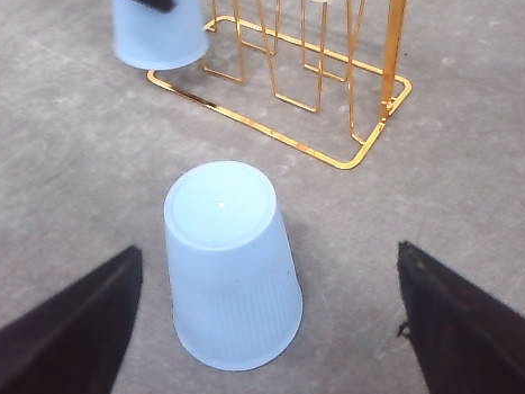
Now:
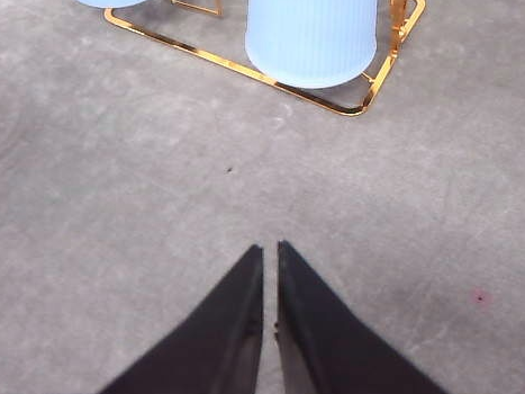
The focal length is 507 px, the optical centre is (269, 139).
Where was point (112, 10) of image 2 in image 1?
[155, 72]
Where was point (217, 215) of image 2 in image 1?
hidden
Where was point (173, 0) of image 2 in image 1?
[205, 68]
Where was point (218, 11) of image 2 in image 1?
[241, 79]
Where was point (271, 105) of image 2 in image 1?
[278, 155]
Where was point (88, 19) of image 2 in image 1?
[134, 78]
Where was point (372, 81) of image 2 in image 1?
[363, 143]
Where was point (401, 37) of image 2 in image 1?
[389, 110]
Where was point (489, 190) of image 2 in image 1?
[453, 236]
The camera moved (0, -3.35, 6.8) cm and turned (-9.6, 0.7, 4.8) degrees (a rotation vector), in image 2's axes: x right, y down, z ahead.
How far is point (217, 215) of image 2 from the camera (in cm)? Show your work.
In image 1: hidden, so can't triangulate
Estimated depth ~ 30.2 cm
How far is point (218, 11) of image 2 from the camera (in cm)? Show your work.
In image 1: (241, 79)
Lens distortion: small
Corrected for the turn = (241, 79) rotated by (9.6, -0.7, -4.8) degrees = (225, -7)
Shift in y = -7 - 11 = -18 px
Pixels from centre = -7 - 139 = -146 px
Depth = (focal length * move down - pixels from centre * move ahead) / shift = (507 * (-3.35) - (-146) * 6.8) / (-18) = (-1698.45 - (-992.8)) / (-18) = -705.65 / (-18) = 39.2 cm
